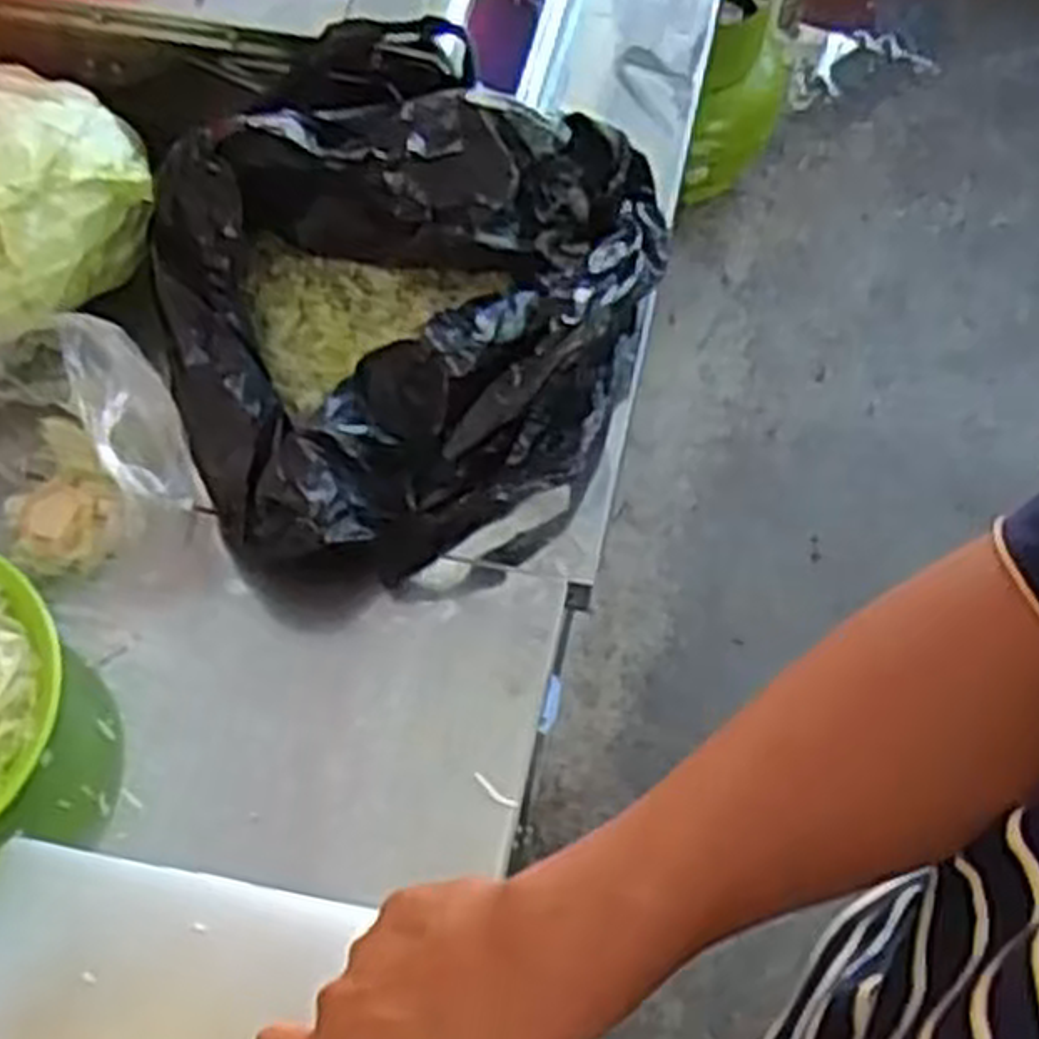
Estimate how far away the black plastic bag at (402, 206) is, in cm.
67.1
